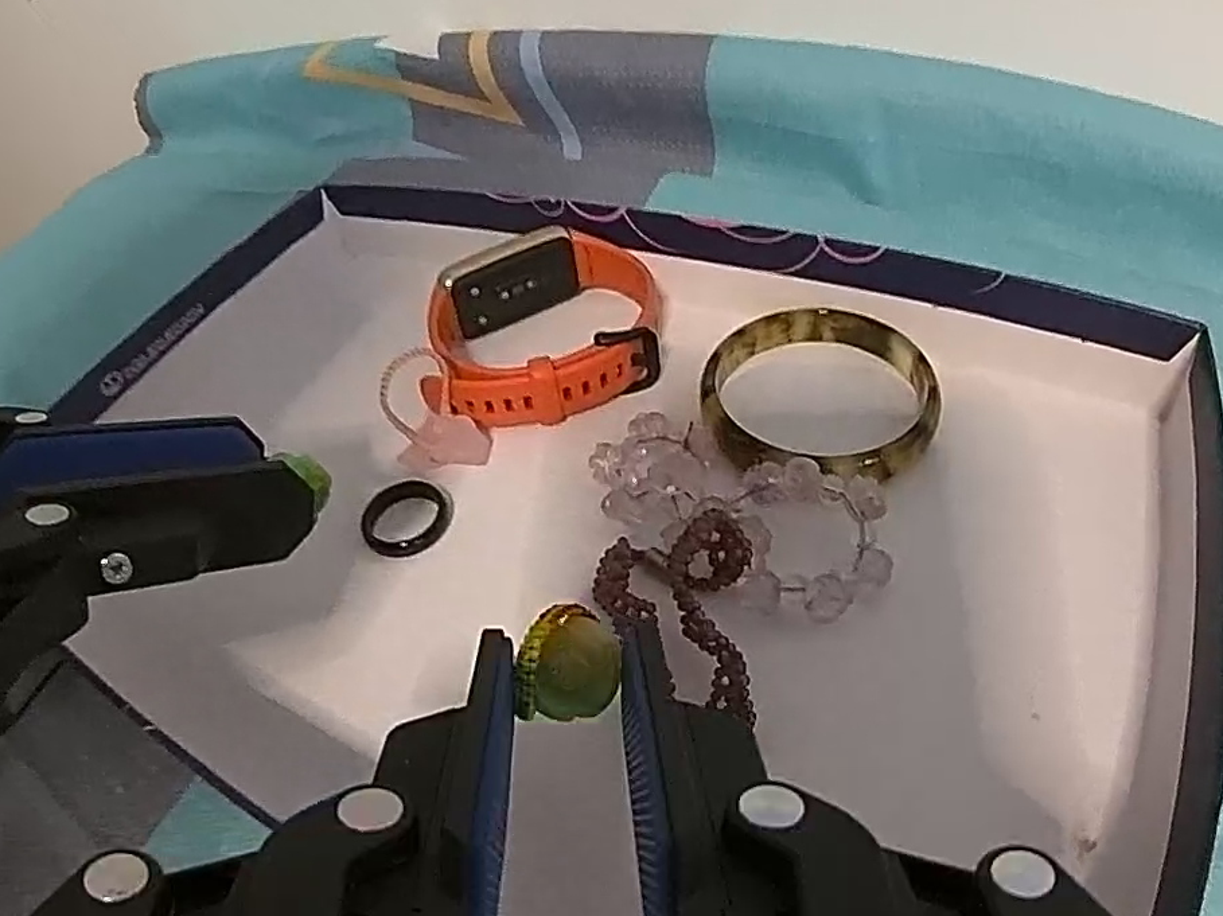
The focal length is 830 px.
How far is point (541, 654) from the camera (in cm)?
12.0
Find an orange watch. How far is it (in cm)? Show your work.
Location: (538, 269)
Edges: (428, 328), (658, 324)
Size in the image = √((658 − 428)² + (328 − 324)²) = 230 px
Actual size ≈ 6.5 cm
Distance = focal length × actual size ÷ size in the image = 830 × 6.5 ÷ 230 = 23.5 cm
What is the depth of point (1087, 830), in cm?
11.7
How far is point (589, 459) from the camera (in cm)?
20.3
